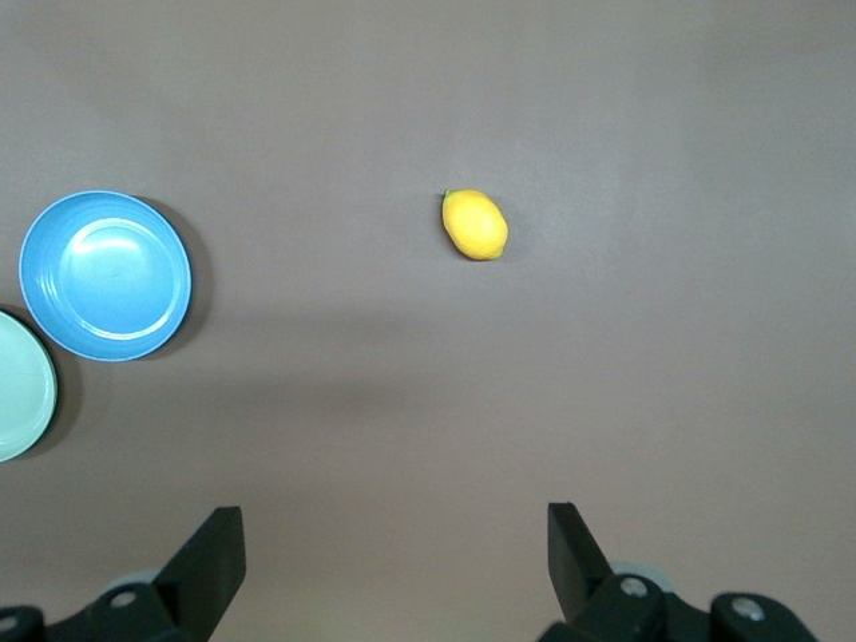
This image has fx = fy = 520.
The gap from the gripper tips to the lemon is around 42.3 cm.
